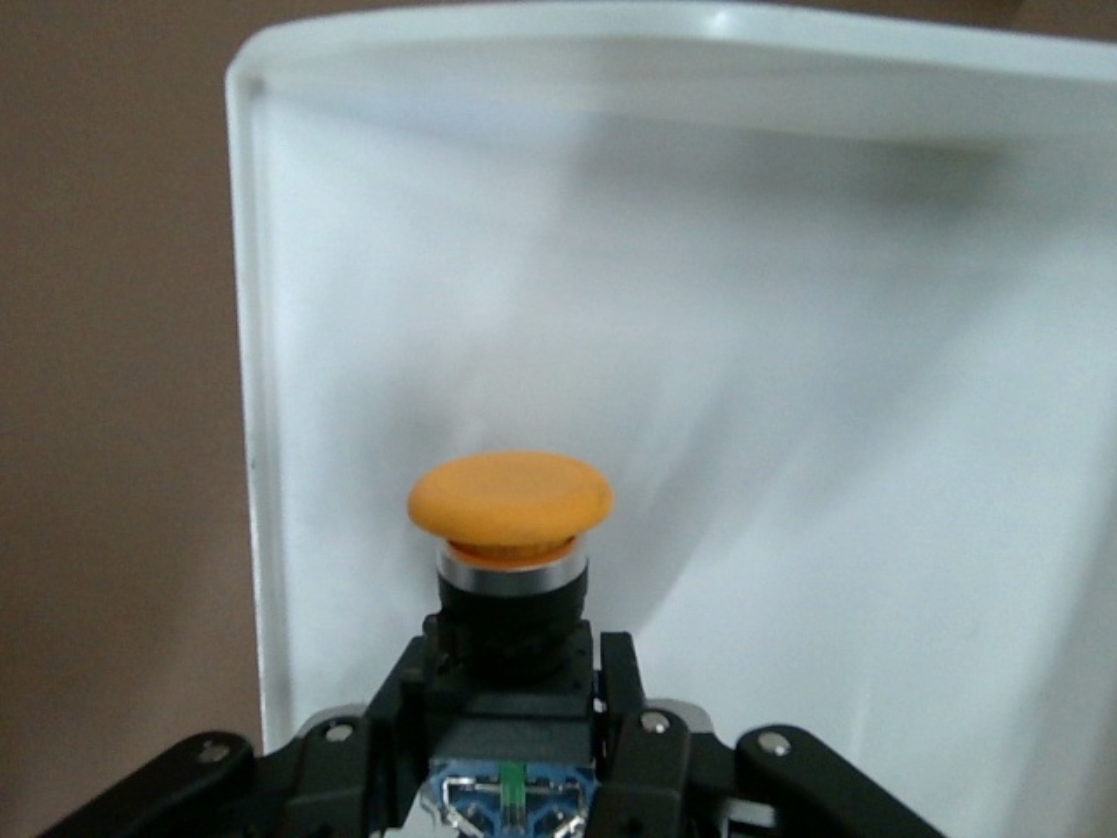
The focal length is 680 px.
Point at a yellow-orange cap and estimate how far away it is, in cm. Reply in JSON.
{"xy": [507, 498], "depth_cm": 12.9}
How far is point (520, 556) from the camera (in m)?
0.127
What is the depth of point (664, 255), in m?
0.187
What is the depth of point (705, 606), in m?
0.221
